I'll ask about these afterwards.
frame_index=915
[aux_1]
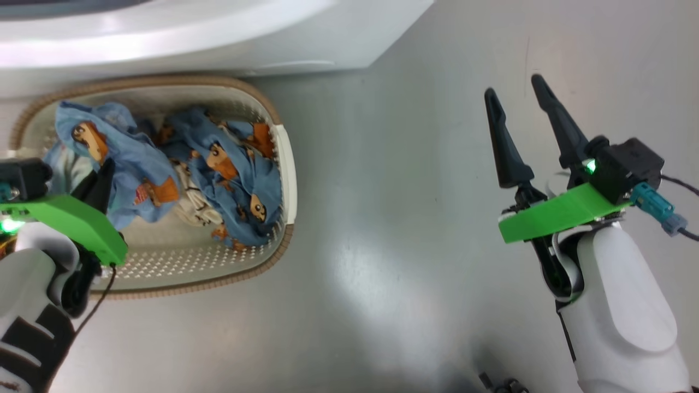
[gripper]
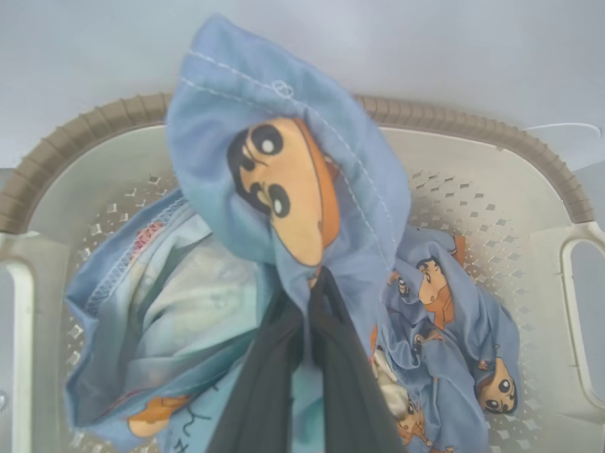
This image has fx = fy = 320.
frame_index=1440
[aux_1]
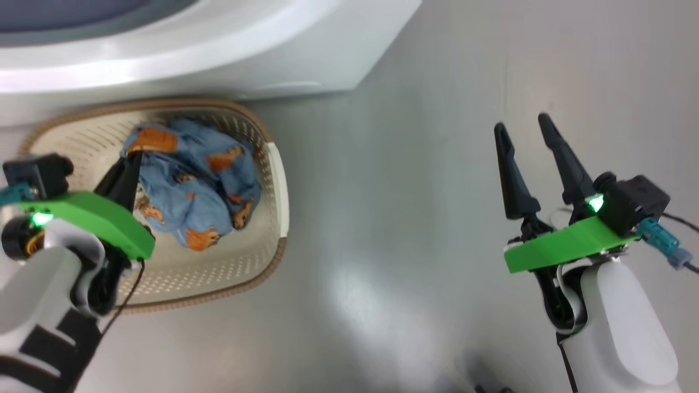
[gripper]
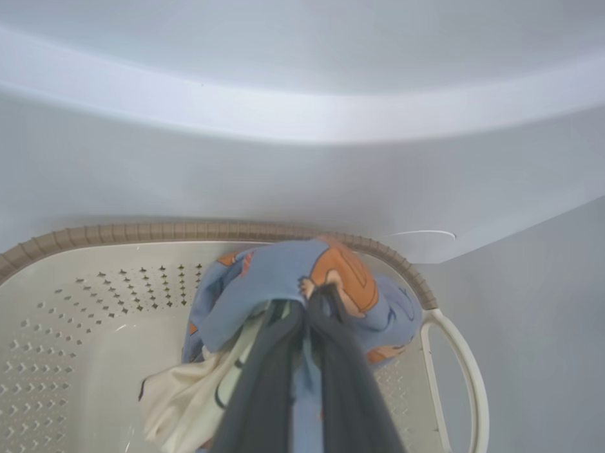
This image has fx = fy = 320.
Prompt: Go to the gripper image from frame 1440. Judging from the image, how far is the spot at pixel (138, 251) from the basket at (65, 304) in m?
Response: 0.073 meters

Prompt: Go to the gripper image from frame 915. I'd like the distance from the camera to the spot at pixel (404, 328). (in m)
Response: 0.206 meters

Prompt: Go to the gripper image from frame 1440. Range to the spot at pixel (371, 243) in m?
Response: 0.224 meters

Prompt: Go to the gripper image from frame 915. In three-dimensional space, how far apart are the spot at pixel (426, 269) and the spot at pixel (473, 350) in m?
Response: 0.061 meters

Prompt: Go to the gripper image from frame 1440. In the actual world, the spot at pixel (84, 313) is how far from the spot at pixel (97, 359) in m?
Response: 0.050 meters

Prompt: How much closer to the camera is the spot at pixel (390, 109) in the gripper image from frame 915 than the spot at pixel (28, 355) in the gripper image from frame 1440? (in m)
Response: 0.047 meters

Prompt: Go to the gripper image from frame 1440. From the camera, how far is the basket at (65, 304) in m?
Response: 0.205 meters

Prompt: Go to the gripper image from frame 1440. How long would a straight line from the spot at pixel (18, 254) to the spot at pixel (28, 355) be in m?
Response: 0.082 meters

